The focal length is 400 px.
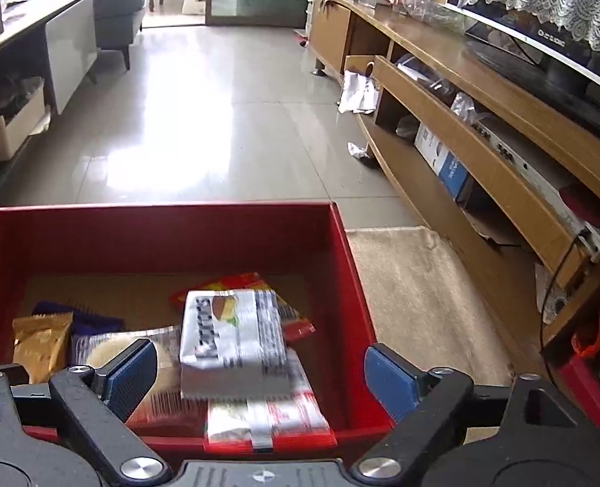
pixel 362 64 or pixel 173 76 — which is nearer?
pixel 362 64

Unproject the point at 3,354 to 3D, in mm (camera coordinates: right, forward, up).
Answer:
(-223, 237, -84)

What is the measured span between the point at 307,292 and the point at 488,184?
0.37m

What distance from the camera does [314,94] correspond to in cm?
142.6

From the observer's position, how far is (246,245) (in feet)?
1.02

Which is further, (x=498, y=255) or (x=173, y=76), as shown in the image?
(x=173, y=76)

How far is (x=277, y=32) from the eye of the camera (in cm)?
219.4

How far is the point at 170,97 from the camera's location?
4.177ft

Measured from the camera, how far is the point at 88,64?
3.898 ft

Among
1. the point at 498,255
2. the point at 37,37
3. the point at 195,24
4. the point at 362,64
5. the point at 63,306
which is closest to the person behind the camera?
the point at 63,306

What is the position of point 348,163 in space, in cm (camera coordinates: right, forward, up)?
(13.0, 105.8, 21.4)

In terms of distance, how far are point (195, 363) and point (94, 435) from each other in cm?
14.2

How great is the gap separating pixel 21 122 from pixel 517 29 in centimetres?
107.4

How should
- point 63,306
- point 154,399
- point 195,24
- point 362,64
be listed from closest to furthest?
point 154,399 → point 63,306 → point 362,64 → point 195,24

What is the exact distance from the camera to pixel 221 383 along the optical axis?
7.72 inches

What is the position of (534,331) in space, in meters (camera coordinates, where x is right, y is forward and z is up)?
(0.357, 0.526, -0.128)

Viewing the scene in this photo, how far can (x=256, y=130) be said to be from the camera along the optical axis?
1146 mm

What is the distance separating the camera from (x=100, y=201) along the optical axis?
2.653 ft

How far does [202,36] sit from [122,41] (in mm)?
728

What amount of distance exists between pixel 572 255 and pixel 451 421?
422mm

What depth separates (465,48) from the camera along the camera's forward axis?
0.80 metres

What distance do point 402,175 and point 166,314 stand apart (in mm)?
631

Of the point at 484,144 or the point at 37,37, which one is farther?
the point at 37,37
